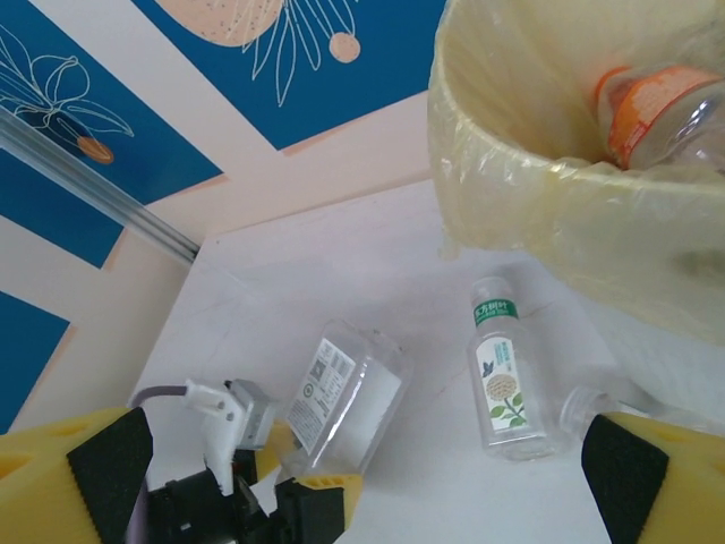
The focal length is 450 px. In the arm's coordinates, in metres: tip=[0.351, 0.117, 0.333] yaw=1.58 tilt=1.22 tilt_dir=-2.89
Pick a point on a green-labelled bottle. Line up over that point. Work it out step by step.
Green-labelled bottle: at (504, 375)
Spot straight below the gripper: below the picture
Error right in the picture ~ -0.032 m
Error up in the picture ~ 0.128 m
Picture right, in the arm's axes = (cos(yaw), sin(yaw)) = (cos(1.58), sin(1.58)) = (-0.009, 1.000)
Picture up, in the arm's axes = (-sin(yaw), cos(yaw)) = (-1.000, -0.009)
Move = error right * picture right + error up * picture up = -0.032 * (-0.009, 1.000) + 0.128 * (-1.000, -0.009) = (-0.128, -0.033) m
Goal = tip + move = (0.351, 0.117) + (-0.128, -0.033) = (0.223, 0.084) m
Distance to move = sqrt((-0.128)**2 + (-0.033)**2) = 0.132 m
Lined up already (within 0.02 m)? 0.132 >= 0.02, so no
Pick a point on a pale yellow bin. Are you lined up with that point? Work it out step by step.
Pale yellow bin: at (532, 193)
Spot straight below the gripper: below the picture
Error right in the picture ~ 0.045 m
Error up in the picture ~ 0.081 m
Picture right, in the arm's axes = (cos(yaw), sin(yaw)) = (cos(1.58), sin(1.58)) = (-0.009, 1.000)
Picture up, in the arm's axes = (-sin(yaw), cos(yaw)) = (-1.000, -0.009)
Move = error right * picture right + error up * picture up = 0.045 * (-0.009, 1.000) + 0.081 * (-1.000, -0.009) = (-0.081, 0.044) m
Goal = tip + move = (0.351, 0.117) + (-0.081, 0.044) = (0.270, 0.161) m
Distance to move = sqrt((-0.081)**2 + 0.044**2) = 0.092 m
Lined up (within 0.02 m)? 0.092 >= 0.02, so no
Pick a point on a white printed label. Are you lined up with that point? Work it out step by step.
White printed label: at (321, 394)
Spot straight below the gripper: below the picture
Error right in the picture ~ -0.172 m
Error up in the picture ~ 0.122 m
Picture right, in the arm's axes = (cos(yaw), sin(yaw)) = (cos(1.58), sin(1.58)) = (-0.009, 1.000)
Picture up, in the arm's axes = (-sin(yaw), cos(yaw)) = (-1.000, -0.009)
Move = error right * picture right + error up * picture up = -0.172 * (-0.009, 1.000) + 0.122 * (-1.000, -0.009) = (-0.120, -0.173) m
Goal = tip + move = (0.351, 0.117) + (-0.120, -0.173) = (0.231, -0.056) m
Distance to move = sqrt((-0.120)**2 + (-0.173)**2) = 0.211 m
Lined up (within 0.02 m)? 0.211 >= 0.02, so no
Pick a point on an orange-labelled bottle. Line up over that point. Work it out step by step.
Orange-labelled bottle: at (651, 108)
Spot straight below the gripper: below the picture
Error right in the picture ~ 0.108 m
Error up in the picture ~ 0.176 m
Picture right, in the arm's axes = (cos(yaw), sin(yaw)) = (cos(1.58), sin(1.58)) = (-0.009, 1.000)
Picture up, in the arm's axes = (-sin(yaw), cos(yaw)) = (-1.000, -0.009)
Move = error right * picture right + error up * picture up = 0.108 * (-0.009, 1.000) + 0.176 * (-1.000, -0.009) = (-0.177, 0.106) m
Goal = tip + move = (0.351, 0.117) + (-0.177, 0.106) = (0.174, 0.223) m
Distance to move = sqrt((-0.177)**2 + 0.106**2) = 0.206 m
Lined up already (within 0.02 m)? 0.206 >= 0.02, so no
